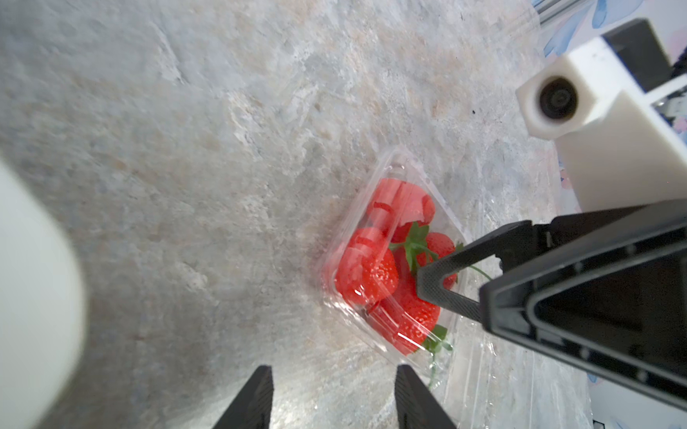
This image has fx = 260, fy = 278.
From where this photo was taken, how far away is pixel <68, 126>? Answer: 96 millimeters
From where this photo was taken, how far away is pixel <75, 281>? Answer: 90 millimeters
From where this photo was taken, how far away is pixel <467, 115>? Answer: 295 millimeters
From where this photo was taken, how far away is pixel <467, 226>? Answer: 262 millimeters
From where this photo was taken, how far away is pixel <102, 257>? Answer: 95 millimeters
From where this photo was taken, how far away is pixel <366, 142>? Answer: 192 millimeters
